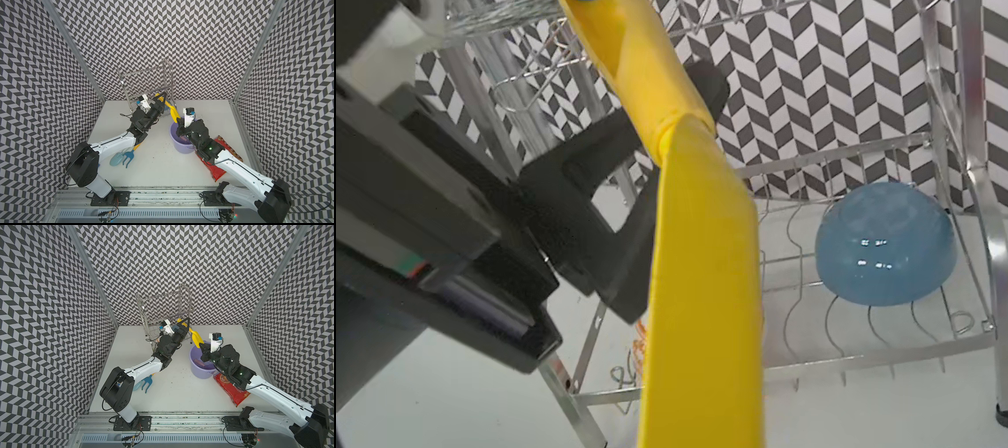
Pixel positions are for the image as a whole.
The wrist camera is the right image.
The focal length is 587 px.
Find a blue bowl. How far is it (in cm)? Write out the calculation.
Location: (885, 239)
Edge pixels: (816, 252), (954, 233)
Apparent span = √((954 − 816)² + (252 − 233)²) = 139 px
Real span ≈ 10.5 cm
Depth = focal length × real span ÷ apparent span = 587 × 10.5 ÷ 139 = 44.3 cm
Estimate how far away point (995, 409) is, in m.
0.419
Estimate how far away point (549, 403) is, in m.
0.530
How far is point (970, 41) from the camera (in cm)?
34.2
